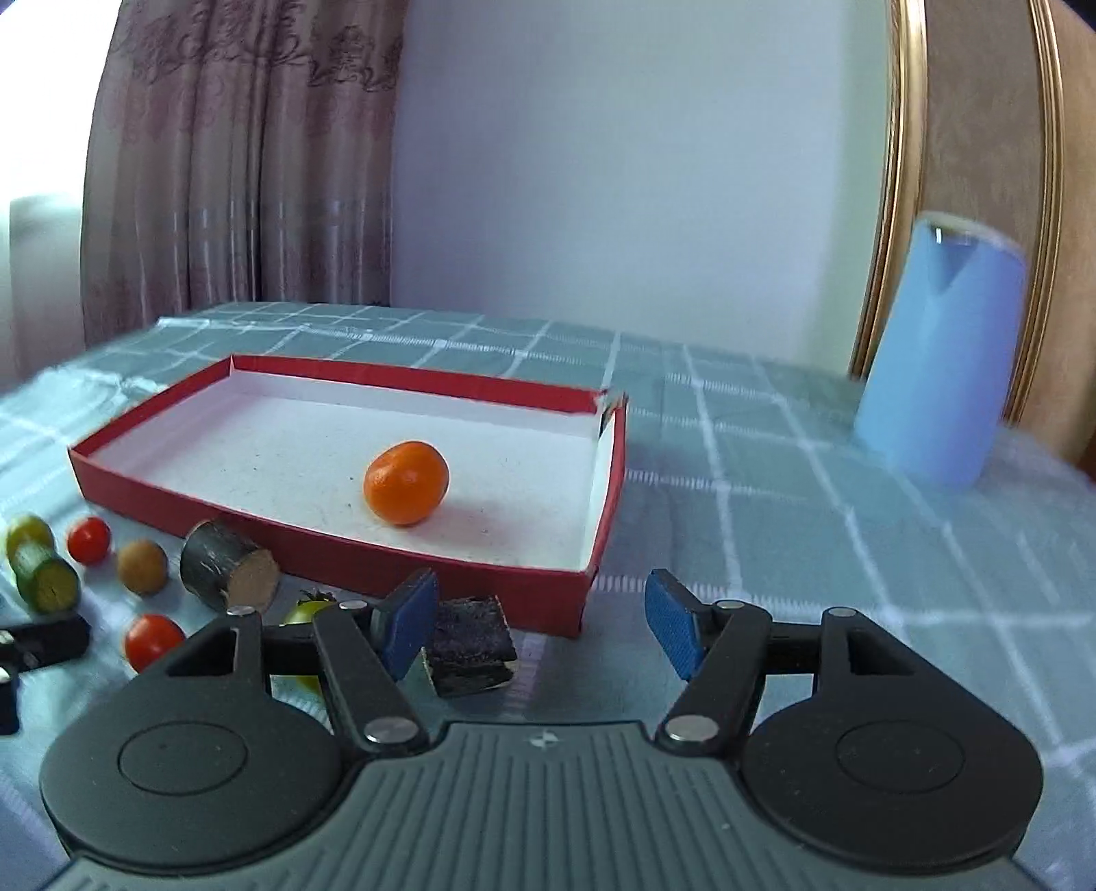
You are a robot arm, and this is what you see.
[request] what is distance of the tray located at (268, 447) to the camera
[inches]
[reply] 12.2
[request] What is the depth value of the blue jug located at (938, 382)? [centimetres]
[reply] 34.3
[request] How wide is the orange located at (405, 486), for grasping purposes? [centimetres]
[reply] 4.4
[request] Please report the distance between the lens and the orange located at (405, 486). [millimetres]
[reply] 236
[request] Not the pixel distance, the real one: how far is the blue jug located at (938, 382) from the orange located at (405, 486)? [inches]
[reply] 16.7
